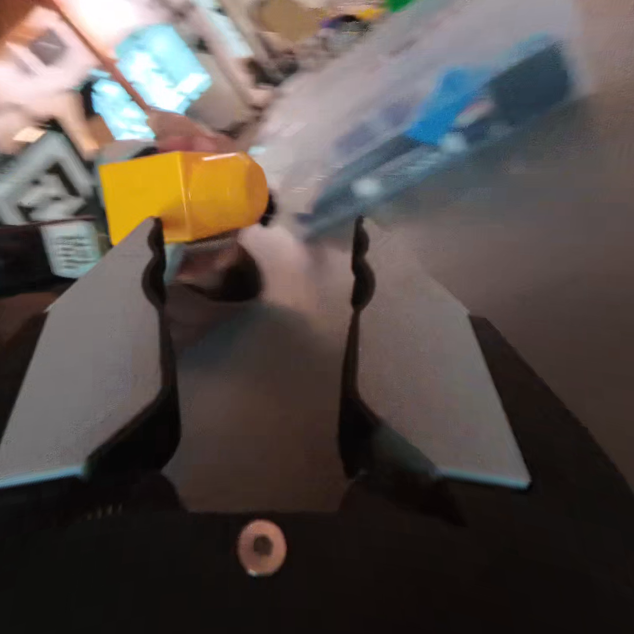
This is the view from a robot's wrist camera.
How far does the spot at pixel column 41, row 480 lie from the point of view of this shot? Answer in a sentence.

Along the camera's viewing axis, the spot at pixel column 41, row 480 is 2.3 inches out.

Work out how far the spot at pixel column 503, row 332 is from the camera's viewpoint. Answer in a sentence.

The range from the camera to the spot at pixel column 503, row 332 is 8.6 inches.

How far apart, point to point, are the spot at pixel column 41, row 480 and the spot at pixel column 454, row 69? Answer in a sentence.

Measured point to point, the spot at pixel column 41, row 480 and the spot at pixel column 454, row 69 are 13.7 inches apart.

Verify: the spot at pixel column 575, row 162 has smaller depth from the camera than the spot at pixel column 393, row 383. Write 1 for yes and 0 for no.

0

Quick one: depth of the spot at pixel column 538, row 135? Answer in a sentence.

The camera sees the spot at pixel column 538, row 135 at a depth of 12.4 inches.

How far away does the spot at pixel column 557, row 31 sit from the point where this was shot? Answer in a sentence.

The spot at pixel column 557, row 31 lies at roughly 11.1 inches from the camera.

Camera distance of the spot at pixel column 454, row 69? Answer in a sentence.

The spot at pixel column 454, row 69 is at a depth of 11.9 inches.

What is the distance between the spot at pixel column 538, row 135 and the spot at pixel column 557, row 31, measured point to point? Answer in a sentence.

Between the spot at pixel column 538, row 135 and the spot at pixel column 557, row 31, the distance is 2.6 inches.

